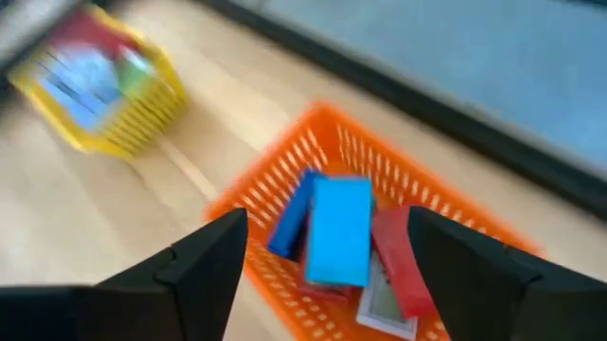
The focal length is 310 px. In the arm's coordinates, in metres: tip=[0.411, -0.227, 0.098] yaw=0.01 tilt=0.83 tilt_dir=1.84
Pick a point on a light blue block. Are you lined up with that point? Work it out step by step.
Light blue block: pixel (340, 232)
Where the gripper would land, going straight down: (352, 250)
Error right in the picture ≈ -0.006 m
Error up in the picture ≈ 0.010 m
Picture right, in the arm's axes = (cos(yaw), sin(yaw)) = (cos(0.01), sin(0.01)) = (1.000, 0.010)
Picture up, in the arm's axes = (-sin(yaw), cos(yaw)) = (-0.010, 1.000)
Move = error right * picture right + error up * picture up = -0.006 * (1.000, 0.010) + 0.010 * (-0.010, 1.000) = (-0.006, 0.010) m
Target = tip + move = (0.411, -0.227) + (-0.006, 0.010) = (0.405, -0.217) m
Distance to move = sqrt((-0.006)^2 + 0.010^2) = 0.012 m
Lined up (within 0.02 m)? 0.012 < 0.02, so yes
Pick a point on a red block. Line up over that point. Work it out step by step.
Red block: pixel (399, 260)
Where the gripper would land, going straight down: (352, 250)
Error right in the picture ≈ 0.023 m
Error up in the picture ≈ -0.004 m
Picture right, in the arm's axes = (cos(yaw), sin(yaw)) = (cos(0.01), sin(0.01)) = (1.000, 0.010)
Picture up, in the arm's axes = (-sin(yaw), cos(yaw)) = (-0.010, 1.000)
Move = error right * picture right + error up * picture up = 0.023 * (1.000, 0.010) + (-0.004) * (-0.010, 1.000) = (0.023, -0.004) m
Target = tip + move = (0.411, -0.227) + (0.023, -0.004) = (0.434, -0.231) m
Distance to move = sqrt(0.023^2 + (-0.004)^2) = 0.023 m
Lined up already (within 0.02 m)? 0.023 >= 0.02, so no
